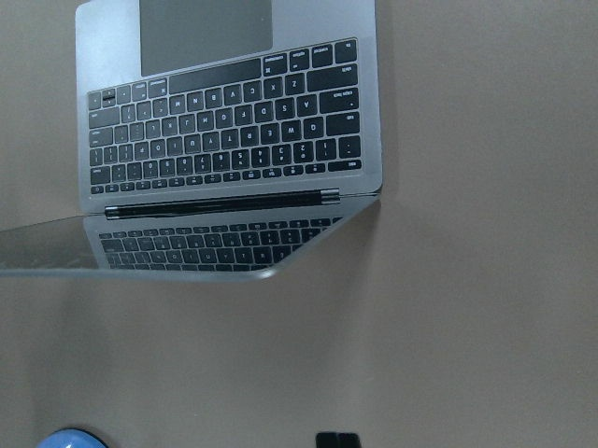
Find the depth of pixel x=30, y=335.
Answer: around 0.477 m
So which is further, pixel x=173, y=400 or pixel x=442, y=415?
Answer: pixel x=173, y=400
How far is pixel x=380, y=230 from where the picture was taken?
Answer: around 0.336 m
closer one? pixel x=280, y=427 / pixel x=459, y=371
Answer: pixel x=459, y=371
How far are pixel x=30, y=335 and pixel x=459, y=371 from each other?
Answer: around 0.446 m
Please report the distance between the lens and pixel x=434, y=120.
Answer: around 0.322 m
